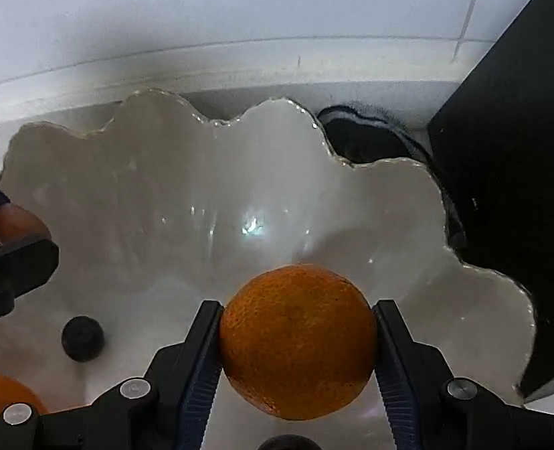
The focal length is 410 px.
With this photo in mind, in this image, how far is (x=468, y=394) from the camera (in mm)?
72

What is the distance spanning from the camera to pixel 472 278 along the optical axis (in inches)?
5.38

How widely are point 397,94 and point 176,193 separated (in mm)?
135

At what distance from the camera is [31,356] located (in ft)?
0.56

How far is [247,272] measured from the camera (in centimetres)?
19.0

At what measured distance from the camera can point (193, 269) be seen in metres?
0.20

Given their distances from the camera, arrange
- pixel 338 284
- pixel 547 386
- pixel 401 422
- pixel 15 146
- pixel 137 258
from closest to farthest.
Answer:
pixel 401 422, pixel 338 284, pixel 547 386, pixel 15 146, pixel 137 258

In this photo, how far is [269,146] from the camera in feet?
0.56

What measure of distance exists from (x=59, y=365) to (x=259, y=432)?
0.331 ft

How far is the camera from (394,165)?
0.16 metres

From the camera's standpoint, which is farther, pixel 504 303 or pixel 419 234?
pixel 419 234

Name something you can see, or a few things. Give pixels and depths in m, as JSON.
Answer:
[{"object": "white scalloped bowl", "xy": [132, 167], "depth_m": 0.182}, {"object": "large orange", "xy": [297, 341], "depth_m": 0.096}]

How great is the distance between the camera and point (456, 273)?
0.14m

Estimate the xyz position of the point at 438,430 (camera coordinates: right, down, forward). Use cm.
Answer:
(3.1, 4.0, 6.8)

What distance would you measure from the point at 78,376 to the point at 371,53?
0.23 metres

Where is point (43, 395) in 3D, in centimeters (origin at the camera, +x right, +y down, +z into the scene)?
(-11.4, 8.4, 16.6)

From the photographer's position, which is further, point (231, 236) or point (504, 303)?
point (231, 236)
